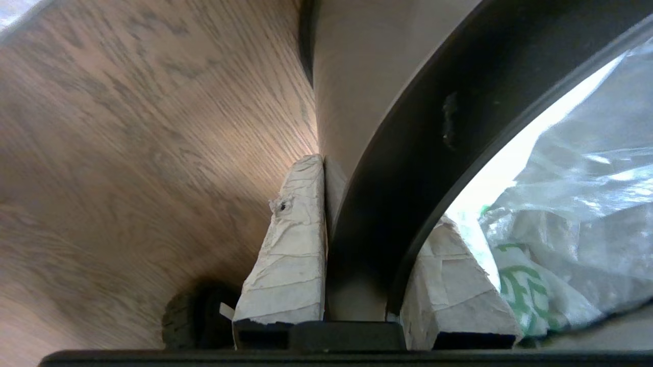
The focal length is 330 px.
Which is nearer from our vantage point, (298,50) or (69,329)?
(298,50)

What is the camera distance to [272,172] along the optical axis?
18.49 inches

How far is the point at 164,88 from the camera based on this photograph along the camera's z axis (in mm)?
392

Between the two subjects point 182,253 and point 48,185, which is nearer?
point 48,185

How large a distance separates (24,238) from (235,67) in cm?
42.7

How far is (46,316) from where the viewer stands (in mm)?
592

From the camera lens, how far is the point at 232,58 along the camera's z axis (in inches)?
15.00

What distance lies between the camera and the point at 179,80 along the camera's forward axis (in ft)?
1.28

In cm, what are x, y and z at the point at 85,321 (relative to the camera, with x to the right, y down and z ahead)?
(-45.5, 25.7, 61.0)

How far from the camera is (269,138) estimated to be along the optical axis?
1.448 ft

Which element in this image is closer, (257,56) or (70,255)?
(257,56)

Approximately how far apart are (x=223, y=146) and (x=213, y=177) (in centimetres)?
5.3

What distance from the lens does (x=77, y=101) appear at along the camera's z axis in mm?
390

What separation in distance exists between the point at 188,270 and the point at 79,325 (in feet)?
0.87

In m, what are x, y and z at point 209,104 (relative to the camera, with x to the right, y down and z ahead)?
(-0.147, -0.100, 0.408)

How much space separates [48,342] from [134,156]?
19.19 inches

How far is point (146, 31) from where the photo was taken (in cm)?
35.7

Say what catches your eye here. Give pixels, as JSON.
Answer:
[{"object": "trash bag", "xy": [567, 204]}]
